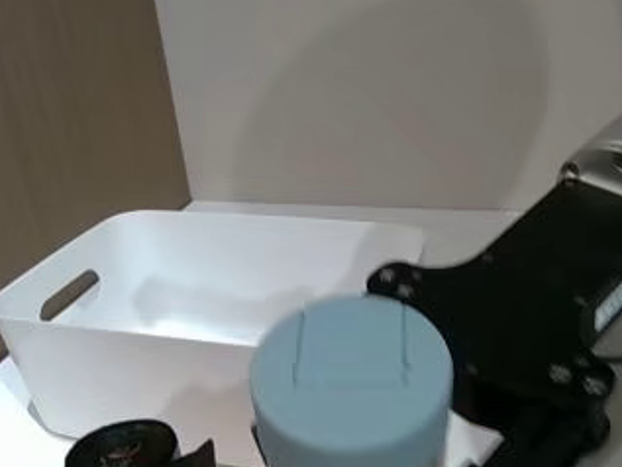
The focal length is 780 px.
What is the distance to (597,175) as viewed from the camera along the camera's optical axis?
0.914 feet

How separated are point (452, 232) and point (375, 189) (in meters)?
0.12

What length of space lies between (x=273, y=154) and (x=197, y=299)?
29.6 cm

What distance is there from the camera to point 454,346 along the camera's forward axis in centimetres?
22.9

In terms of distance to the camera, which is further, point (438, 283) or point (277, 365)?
point (438, 283)

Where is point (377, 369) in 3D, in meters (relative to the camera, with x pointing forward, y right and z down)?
(0.174, 0.015, 0.031)

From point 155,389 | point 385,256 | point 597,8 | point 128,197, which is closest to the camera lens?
point 155,389

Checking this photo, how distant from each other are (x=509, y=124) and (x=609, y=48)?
135 mm

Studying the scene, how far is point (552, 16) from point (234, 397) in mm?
544

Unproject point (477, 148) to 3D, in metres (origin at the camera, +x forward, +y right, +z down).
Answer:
(0.901, 0.196, -0.100)

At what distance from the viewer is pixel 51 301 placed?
0.76 m

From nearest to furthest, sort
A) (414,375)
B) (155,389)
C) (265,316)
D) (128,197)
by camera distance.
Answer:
1. (414,375)
2. (155,389)
3. (265,316)
4. (128,197)

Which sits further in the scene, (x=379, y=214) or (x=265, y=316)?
(x=379, y=214)

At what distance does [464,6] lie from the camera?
838 millimetres

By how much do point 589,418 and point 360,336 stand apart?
7.4 cm

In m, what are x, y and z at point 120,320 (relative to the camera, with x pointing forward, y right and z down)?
(0.719, -0.173, 0.080)

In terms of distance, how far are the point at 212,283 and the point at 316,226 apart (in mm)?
121

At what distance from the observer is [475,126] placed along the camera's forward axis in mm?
890

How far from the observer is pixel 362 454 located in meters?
0.16

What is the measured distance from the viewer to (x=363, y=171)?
0.95 m

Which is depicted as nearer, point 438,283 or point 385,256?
point 438,283

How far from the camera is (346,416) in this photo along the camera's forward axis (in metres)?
0.17

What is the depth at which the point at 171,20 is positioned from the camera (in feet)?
3.10
